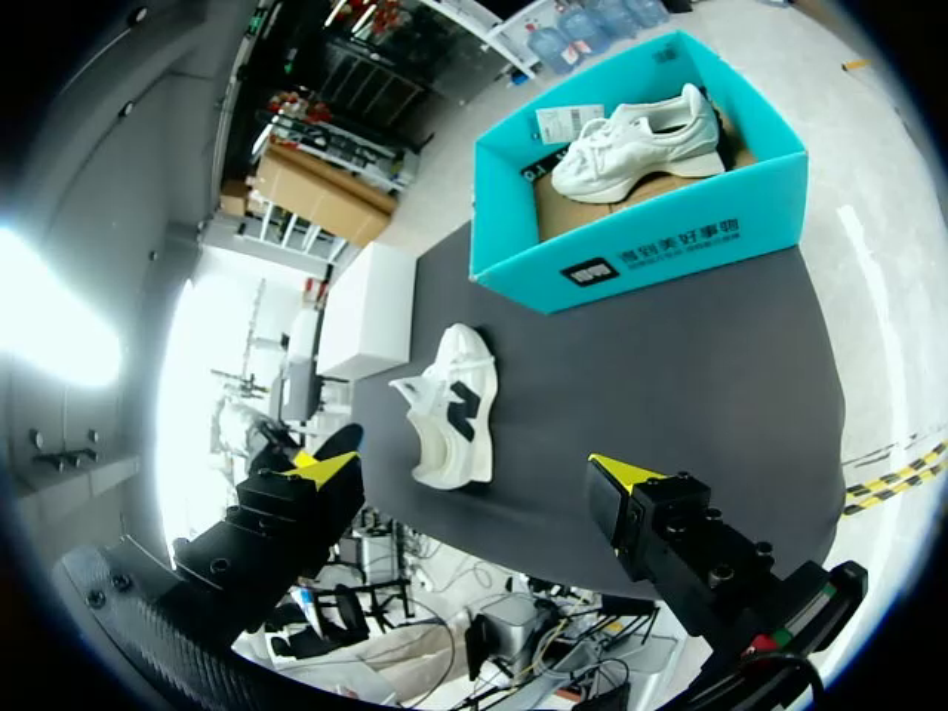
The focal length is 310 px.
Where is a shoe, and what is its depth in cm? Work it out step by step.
Location: (451, 408)
Endpoints: (408, 419), (497, 396)
Span in pixels = sqrt((497 - 408)**2 + (419 - 396)**2) = 92 px
Physical span ~ 15.3 cm
Distance from the camera = focal length * physical span / span in pixels = 310 * 15.3 / 92 = 51.6 cm
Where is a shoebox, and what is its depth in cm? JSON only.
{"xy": [651, 259], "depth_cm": 29.7}
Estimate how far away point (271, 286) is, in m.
4.106
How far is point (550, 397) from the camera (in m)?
0.444
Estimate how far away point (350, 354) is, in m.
0.709
